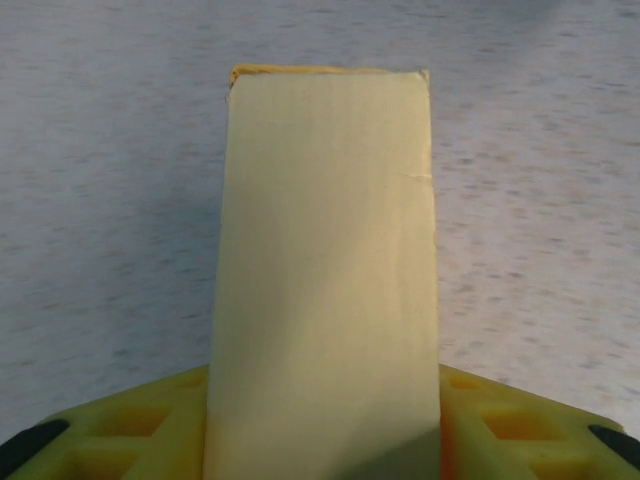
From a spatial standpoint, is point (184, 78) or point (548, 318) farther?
point (184, 78)

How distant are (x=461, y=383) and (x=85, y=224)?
228 millimetres

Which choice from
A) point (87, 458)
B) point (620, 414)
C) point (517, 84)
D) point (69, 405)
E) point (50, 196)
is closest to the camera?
point (87, 458)

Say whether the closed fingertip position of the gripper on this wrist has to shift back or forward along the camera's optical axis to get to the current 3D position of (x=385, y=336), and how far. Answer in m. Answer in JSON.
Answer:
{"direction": "back", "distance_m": 0.023}

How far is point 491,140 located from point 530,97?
0.089 feet

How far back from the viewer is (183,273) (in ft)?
0.68

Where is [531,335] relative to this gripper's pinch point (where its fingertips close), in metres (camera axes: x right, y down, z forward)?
(0.088, 0.006, 0.069)

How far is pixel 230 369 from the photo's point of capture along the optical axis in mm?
69

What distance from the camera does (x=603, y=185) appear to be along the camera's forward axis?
166 mm

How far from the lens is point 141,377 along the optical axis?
0.661 feet

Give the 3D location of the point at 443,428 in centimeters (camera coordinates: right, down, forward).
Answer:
(2.2, 3.4, 7.0)

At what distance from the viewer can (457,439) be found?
0.211ft

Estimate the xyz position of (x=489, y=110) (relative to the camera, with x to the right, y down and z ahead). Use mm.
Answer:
(80, -61, 184)

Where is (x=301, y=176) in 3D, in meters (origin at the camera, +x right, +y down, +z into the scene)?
(-0.004, -0.012, 0.075)

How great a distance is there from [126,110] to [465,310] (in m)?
0.22

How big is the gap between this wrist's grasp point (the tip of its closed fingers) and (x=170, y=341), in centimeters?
13.5

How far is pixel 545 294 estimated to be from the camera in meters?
0.16

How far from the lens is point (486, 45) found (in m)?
0.19

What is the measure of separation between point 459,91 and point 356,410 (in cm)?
17.0

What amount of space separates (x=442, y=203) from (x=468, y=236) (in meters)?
0.02

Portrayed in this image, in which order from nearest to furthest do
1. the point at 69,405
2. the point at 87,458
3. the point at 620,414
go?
the point at 87,458, the point at 620,414, the point at 69,405

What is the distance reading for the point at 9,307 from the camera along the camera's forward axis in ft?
0.76

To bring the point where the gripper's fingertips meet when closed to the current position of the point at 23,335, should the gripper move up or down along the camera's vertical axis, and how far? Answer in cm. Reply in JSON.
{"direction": "down", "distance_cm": 2.2}

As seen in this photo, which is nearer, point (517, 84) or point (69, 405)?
point (517, 84)

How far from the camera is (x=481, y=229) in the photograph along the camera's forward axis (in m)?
0.17

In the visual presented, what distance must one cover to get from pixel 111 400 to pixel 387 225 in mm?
60

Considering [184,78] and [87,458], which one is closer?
[87,458]
